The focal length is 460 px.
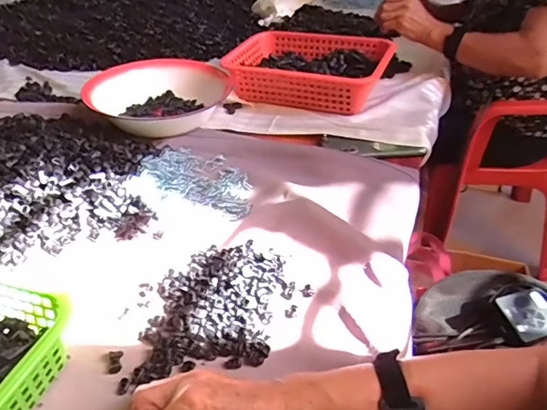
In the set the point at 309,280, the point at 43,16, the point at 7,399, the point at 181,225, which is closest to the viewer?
the point at 7,399

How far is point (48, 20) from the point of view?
158.6 cm

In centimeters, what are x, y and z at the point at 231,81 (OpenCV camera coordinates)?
(-8.5, -24.9, 92.9)

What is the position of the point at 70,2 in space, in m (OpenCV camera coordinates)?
(-0.746, -0.746, 1.701)

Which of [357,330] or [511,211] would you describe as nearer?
[357,330]

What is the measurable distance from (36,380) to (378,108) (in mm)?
724

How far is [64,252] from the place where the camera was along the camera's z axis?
0.600 m

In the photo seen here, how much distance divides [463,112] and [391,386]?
3.182ft

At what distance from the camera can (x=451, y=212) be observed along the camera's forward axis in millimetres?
1242

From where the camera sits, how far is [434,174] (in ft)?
3.893

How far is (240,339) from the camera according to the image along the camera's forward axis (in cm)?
46.9

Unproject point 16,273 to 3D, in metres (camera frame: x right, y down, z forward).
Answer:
(-0.316, 0.085, 0.569)

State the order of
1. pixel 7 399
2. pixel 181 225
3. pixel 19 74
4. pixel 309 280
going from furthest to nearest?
pixel 19 74
pixel 181 225
pixel 309 280
pixel 7 399

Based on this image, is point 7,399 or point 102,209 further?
point 102,209

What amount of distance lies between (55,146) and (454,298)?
2.317 ft

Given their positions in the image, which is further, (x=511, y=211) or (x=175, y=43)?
(x=511, y=211)

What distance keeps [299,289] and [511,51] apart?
0.726m

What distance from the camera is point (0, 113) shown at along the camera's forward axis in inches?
37.58

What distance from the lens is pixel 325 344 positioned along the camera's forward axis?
469mm

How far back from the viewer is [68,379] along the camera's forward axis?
45.4 centimetres

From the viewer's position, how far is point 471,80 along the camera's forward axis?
3.720ft

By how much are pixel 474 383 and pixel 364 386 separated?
0.088 meters

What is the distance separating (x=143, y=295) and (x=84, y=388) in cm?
11.8
